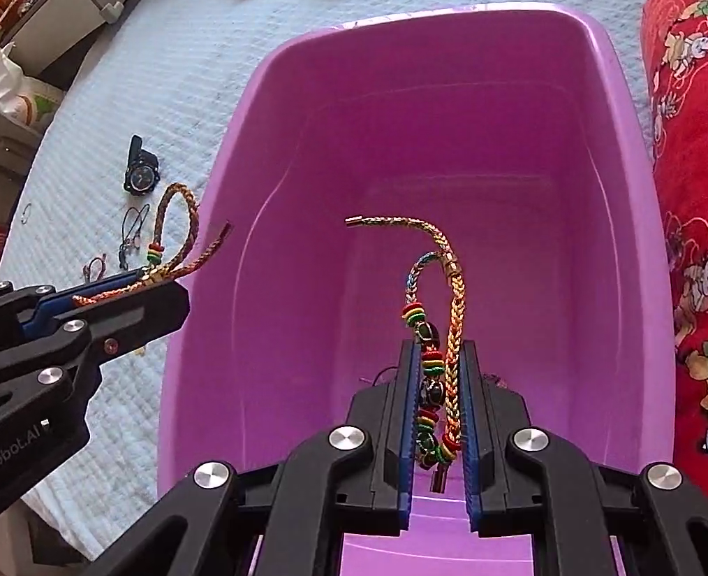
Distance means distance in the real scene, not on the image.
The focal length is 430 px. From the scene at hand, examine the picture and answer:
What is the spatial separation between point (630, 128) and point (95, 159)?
2.829 feet

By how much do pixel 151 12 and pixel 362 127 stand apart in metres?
0.96

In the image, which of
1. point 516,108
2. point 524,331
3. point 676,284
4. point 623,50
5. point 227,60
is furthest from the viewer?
point 227,60

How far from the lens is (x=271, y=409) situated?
0.992ft

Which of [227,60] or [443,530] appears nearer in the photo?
[443,530]

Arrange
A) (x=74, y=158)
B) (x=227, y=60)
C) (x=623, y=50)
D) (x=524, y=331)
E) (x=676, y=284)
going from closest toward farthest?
(x=676, y=284) < (x=524, y=331) < (x=623, y=50) < (x=227, y=60) < (x=74, y=158)

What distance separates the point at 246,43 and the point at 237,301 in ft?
1.80

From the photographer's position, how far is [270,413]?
0.30 metres

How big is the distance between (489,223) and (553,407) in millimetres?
176

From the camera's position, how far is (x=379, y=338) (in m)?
0.39

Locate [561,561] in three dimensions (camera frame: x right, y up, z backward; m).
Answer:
(0.028, -0.041, -0.048)

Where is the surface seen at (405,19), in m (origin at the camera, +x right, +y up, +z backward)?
(0.028, 0.183, -0.251)

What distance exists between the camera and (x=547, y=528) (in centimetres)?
5.6

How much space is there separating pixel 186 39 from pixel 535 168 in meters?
0.74

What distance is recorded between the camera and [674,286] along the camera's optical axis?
0.644ft

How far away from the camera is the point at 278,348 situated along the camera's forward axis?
12.50 inches

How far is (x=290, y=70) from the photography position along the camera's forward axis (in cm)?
29.6

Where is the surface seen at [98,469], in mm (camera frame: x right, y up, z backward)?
(-365, -250, -482)

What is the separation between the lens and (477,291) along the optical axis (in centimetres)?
36.4

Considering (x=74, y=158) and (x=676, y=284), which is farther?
(x=74, y=158)

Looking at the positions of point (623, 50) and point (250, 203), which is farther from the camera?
point (623, 50)

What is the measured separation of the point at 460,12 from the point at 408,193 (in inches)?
7.92

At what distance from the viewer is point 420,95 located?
0.31m
